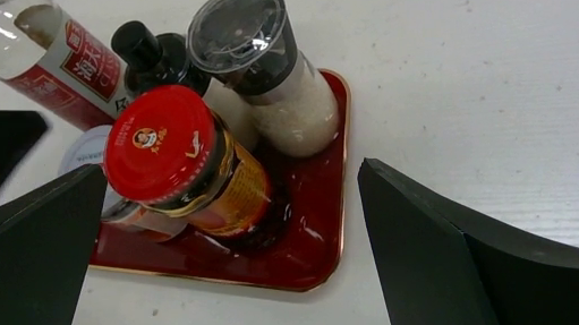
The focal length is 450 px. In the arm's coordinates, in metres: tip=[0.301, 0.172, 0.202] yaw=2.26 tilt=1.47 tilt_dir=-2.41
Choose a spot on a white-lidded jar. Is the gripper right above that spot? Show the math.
White-lidded jar: at (128, 216)
Where the gripper would land: (360, 284)
Error right in the image ≈ -0.131 m
Error up in the image ≈ 0.042 m
Image right, in the arm's axes = (cos(yaw), sin(yaw)) = (cos(2.26), sin(2.26)) = (-0.636, 0.772)
Image up, in the arm's axes = (-sin(yaw), cos(yaw)) = (-0.772, -0.636)
Move = error right × image right + error up × image up = -0.131 × (-0.636, 0.772) + 0.042 × (-0.772, -0.636) = (0.051, -0.128) m
New position = tip + move = (0.301, 0.172) + (0.051, -0.128) = (0.352, 0.044) m
Length of the move = √(0.051² + (-0.128)²) = 0.138 m
Lined up (within 0.02 m)? 0.138 ≥ 0.02, so no
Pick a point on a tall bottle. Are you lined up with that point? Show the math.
Tall bottle: at (20, 36)
Where the gripper would land: (360, 284)
Error right in the image ≈ -0.147 m
Error up in the image ≈ 0.125 m
Image right, in the arm's axes = (cos(yaw), sin(yaw)) = (cos(2.26), sin(2.26)) = (-0.636, 0.772)
Image up, in the arm's axes = (-sin(yaw), cos(yaw)) = (-0.772, -0.636)
Move = error right × image right + error up × image up = -0.147 × (-0.636, 0.772) + 0.125 × (-0.772, -0.636) = (-0.003, -0.193) m
New position = tip + move = (0.301, 0.172) + (-0.003, -0.193) = (0.298, -0.021) m
Length of the move = √((-0.003)² + (-0.193)²) = 0.193 m
Lined up (within 0.02 m)? 0.193 ≥ 0.02, so no
